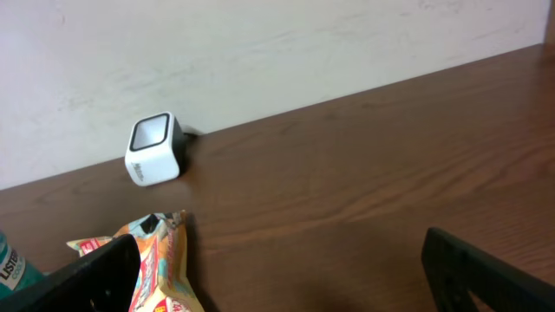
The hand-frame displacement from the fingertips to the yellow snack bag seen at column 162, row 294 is 0.091 m left, 0.126 m down and 0.086 m forward.
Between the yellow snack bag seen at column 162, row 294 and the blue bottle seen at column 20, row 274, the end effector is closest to the yellow snack bag.
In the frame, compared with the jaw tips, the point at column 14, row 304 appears lower.
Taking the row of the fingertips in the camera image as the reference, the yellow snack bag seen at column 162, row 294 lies below it.
